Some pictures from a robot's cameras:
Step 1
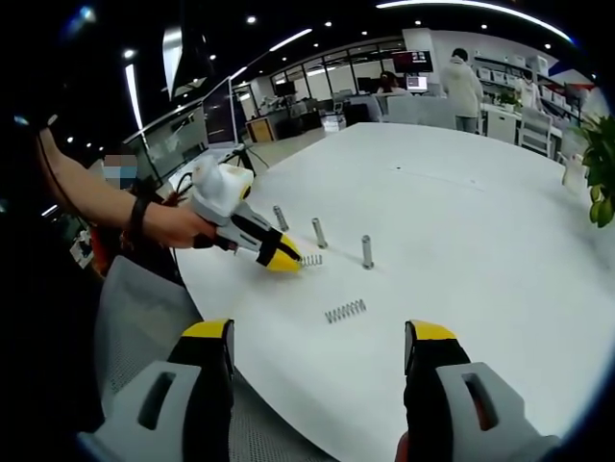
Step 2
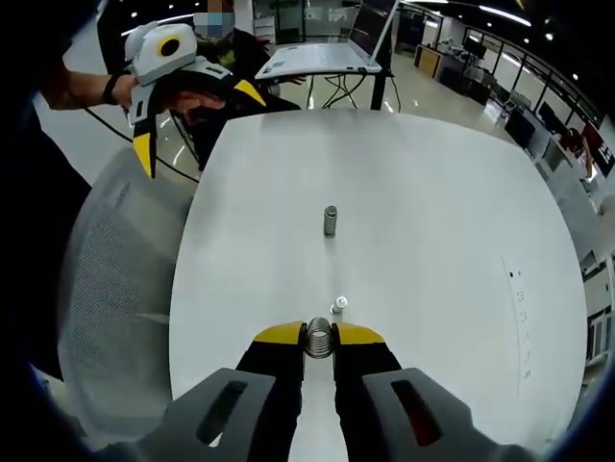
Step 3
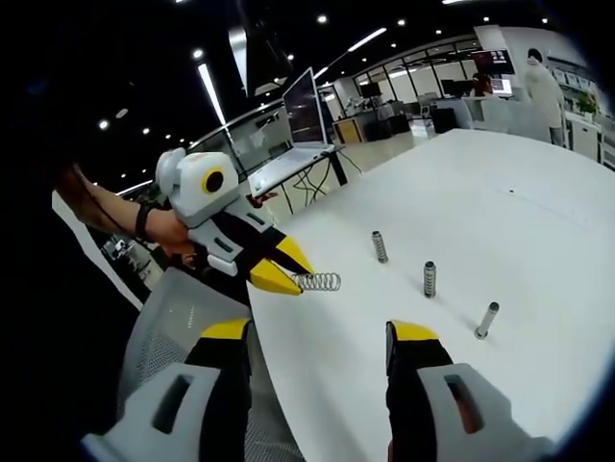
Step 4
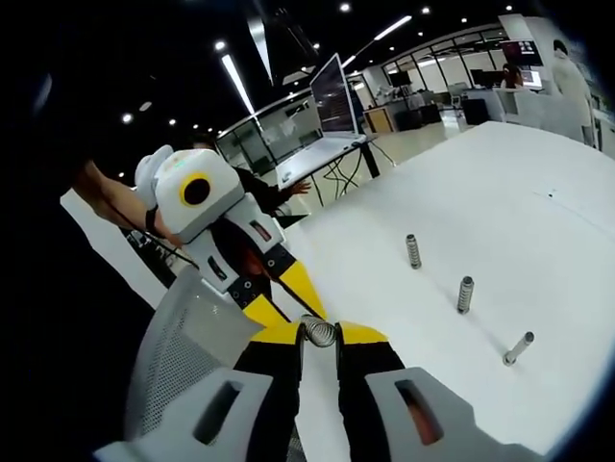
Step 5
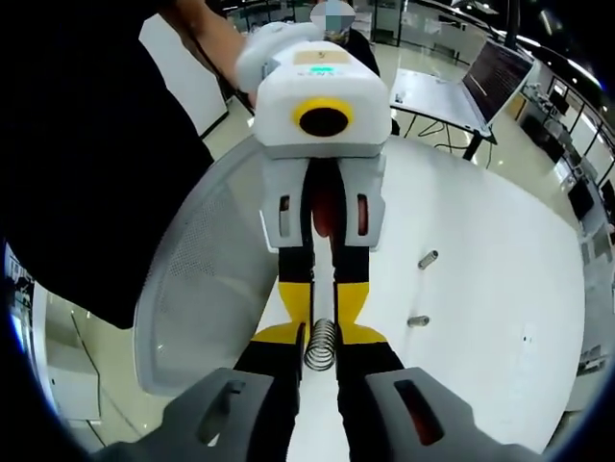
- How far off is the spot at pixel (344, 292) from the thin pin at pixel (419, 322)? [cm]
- Best guess: 20.5 centimetres.
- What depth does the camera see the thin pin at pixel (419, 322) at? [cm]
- That's 24.9 centimetres.
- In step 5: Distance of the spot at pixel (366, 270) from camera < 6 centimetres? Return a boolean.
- False
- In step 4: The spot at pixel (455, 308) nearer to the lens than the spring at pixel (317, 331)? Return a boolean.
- False
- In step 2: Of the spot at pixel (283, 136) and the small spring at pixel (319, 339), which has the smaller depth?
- Pretty sure it's the small spring at pixel (319, 339).
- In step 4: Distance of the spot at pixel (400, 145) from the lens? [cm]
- I'd estimate 315.6 centimetres.
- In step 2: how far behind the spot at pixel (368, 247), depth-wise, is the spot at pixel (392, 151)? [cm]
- Around 10.4 centimetres, I think.
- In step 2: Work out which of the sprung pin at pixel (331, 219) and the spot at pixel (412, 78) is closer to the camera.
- Looks like the sprung pin at pixel (331, 219).
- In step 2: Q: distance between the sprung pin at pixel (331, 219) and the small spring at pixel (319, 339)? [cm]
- Looks like 15.9 centimetres.
